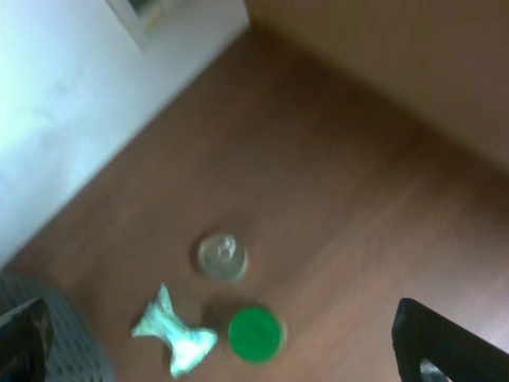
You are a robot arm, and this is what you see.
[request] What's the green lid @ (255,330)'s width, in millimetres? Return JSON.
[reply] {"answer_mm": 66}
